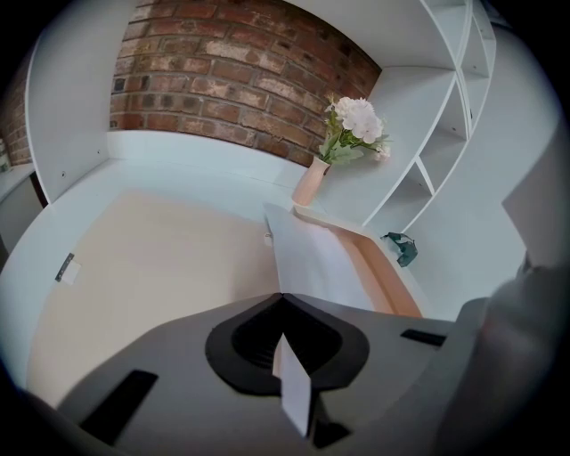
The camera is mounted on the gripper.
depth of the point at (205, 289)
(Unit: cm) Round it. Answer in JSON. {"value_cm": 13}
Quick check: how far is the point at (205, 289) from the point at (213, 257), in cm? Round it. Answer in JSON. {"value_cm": 4}
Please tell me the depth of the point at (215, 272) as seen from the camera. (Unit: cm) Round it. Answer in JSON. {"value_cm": 15}
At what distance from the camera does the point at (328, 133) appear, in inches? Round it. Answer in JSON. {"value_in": 10}
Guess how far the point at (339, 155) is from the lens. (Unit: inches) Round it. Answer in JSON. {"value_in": 10}
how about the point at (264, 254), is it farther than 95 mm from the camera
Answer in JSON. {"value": true}
